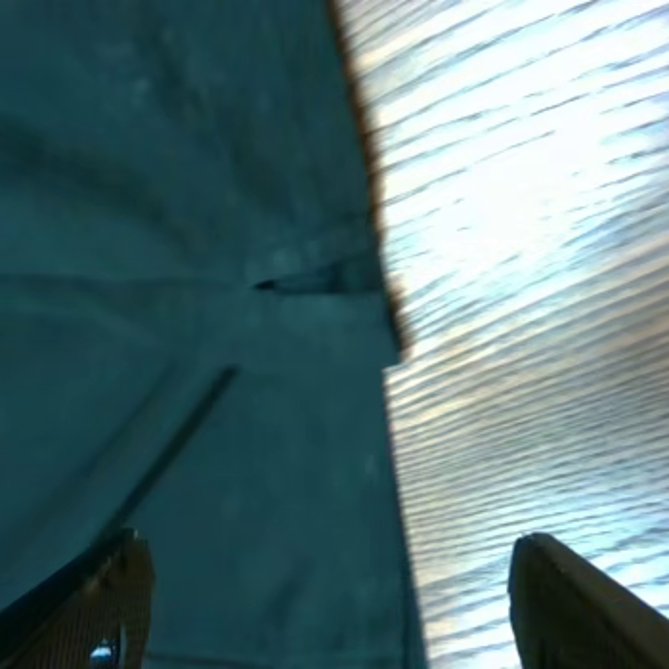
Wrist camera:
* **camera range to the garment at (x=60, y=346):** 25.5 cm
